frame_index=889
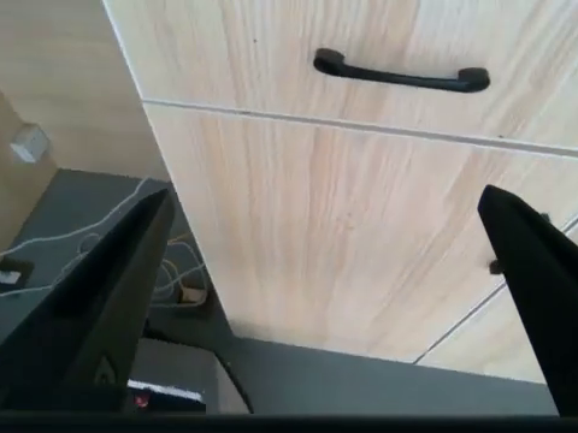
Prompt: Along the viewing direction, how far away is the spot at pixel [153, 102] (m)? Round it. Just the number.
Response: 0.36

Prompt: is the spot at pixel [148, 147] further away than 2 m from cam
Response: no

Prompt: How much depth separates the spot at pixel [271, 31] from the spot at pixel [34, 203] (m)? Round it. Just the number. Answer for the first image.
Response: 0.99

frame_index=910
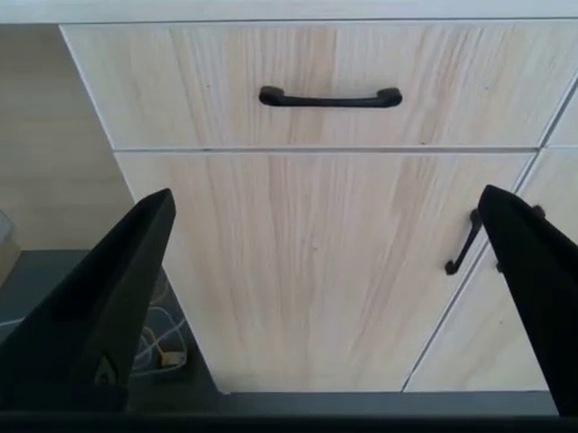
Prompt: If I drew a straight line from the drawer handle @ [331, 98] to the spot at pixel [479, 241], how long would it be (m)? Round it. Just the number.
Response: 0.33

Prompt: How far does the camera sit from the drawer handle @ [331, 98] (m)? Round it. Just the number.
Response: 0.37

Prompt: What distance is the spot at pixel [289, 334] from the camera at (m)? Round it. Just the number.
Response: 0.78

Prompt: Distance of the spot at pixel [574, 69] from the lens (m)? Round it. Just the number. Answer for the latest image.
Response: 0.36

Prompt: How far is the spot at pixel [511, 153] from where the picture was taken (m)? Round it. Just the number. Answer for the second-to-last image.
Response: 0.36

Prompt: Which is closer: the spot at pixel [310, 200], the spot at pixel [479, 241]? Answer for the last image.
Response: spot at pixel [310, 200]

